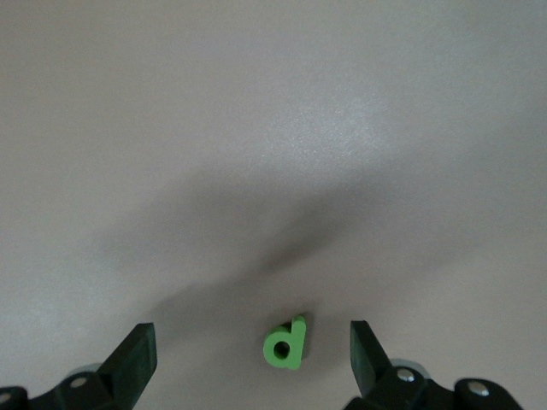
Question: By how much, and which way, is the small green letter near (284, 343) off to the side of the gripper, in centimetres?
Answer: Laterally, the small green letter near (284, 343) lies away from the gripper tips by 1.7 centimetres right.

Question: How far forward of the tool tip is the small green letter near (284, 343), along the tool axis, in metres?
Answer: Only counting the approach direction, the small green letter near (284, 343) is forward of the fingertip plane by 0.045 metres.

